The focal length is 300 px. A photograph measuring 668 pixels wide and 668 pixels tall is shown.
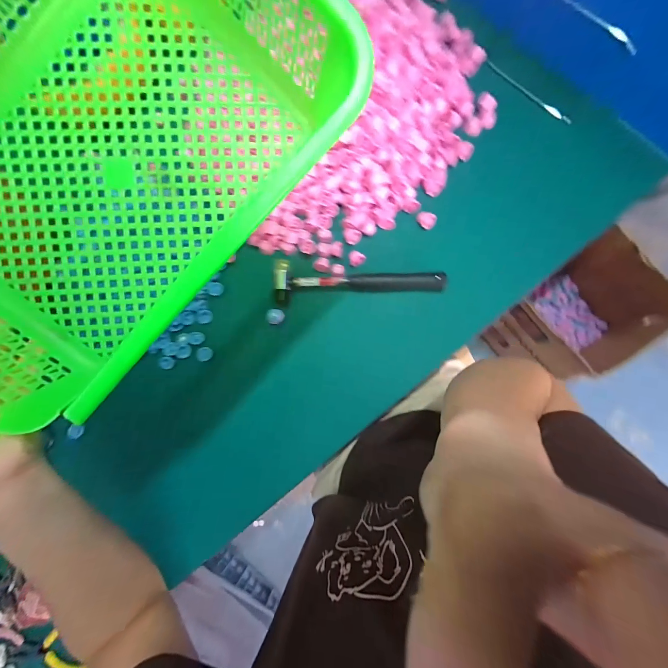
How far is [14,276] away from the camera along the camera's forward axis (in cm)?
26.0

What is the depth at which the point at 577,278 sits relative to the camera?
3.164 feet

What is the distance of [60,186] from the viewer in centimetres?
25.5

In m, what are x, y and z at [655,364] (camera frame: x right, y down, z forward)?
(1.237, 0.118, 1.160)

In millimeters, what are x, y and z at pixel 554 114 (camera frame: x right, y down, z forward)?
(319, -318, 437)

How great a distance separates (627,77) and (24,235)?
1090 mm

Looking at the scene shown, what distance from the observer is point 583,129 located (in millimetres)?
426

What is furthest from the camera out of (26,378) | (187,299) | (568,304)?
(568,304)

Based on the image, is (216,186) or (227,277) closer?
(216,186)

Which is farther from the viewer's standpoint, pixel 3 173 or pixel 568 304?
pixel 568 304

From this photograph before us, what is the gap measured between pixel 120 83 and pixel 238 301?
0.832ft

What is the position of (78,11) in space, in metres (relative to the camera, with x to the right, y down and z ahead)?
(-0.200, -0.252, 0.236)

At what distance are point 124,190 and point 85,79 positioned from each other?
0.292ft

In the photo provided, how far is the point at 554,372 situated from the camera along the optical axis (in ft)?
2.665

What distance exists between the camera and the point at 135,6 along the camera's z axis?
9.48 inches

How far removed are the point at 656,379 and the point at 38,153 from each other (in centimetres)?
187.2

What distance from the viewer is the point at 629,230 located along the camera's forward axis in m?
1.126

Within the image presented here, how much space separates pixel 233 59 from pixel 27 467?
1.151 feet

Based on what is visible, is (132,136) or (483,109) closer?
(132,136)

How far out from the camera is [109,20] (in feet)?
0.794

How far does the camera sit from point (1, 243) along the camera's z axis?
0.845ft

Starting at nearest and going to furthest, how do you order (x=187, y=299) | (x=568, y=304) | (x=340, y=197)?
(x=187, y=299), (x=340, y=197), (x=568, y=304)

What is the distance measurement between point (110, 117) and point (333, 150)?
0.257 m
